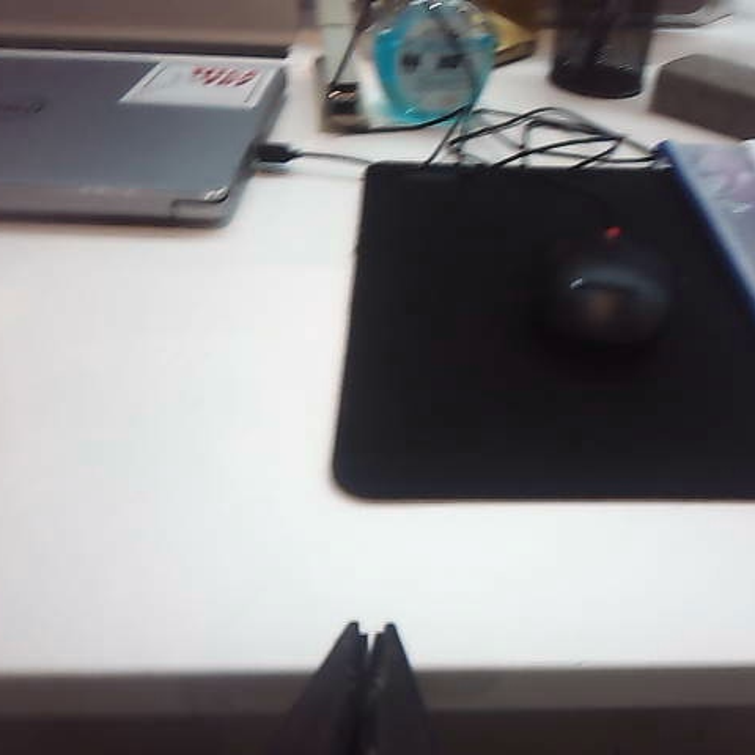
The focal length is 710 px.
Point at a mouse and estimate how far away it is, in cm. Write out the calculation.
Location: (607, 291)
Edge pixels: (543, 287), (669, 287)
Apparent span = 669 - 543 = 126 px
Physical span: about 5.5 cm
Depth = focal length * physical span / apparent span = 710 * 5.5 / 126 = 31.0 cm
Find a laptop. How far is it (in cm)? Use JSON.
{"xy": [110, 129], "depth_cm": 44.4}
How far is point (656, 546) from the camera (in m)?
0.244
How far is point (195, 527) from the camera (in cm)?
24.2
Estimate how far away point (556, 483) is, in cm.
26.1
